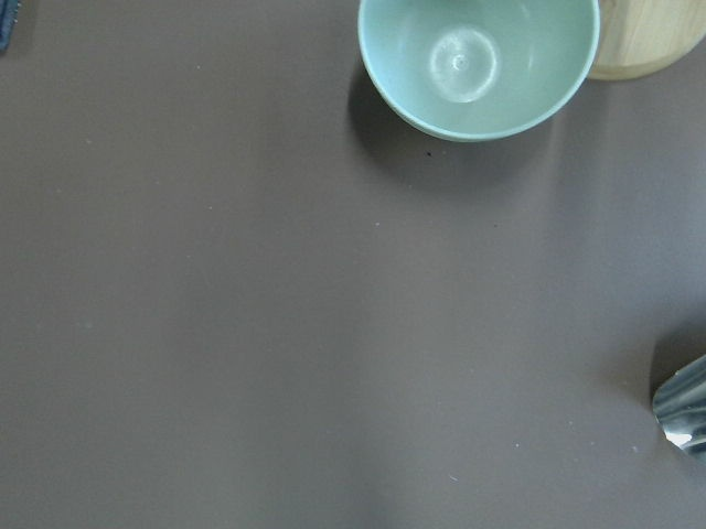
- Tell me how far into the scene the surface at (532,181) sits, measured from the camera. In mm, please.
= 336
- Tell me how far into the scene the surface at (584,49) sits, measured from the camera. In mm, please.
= 289
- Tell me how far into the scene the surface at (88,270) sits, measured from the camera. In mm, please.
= 349
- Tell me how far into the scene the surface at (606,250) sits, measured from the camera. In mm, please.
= 332
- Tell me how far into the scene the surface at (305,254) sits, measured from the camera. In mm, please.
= 342
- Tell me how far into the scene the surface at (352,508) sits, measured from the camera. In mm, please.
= 336
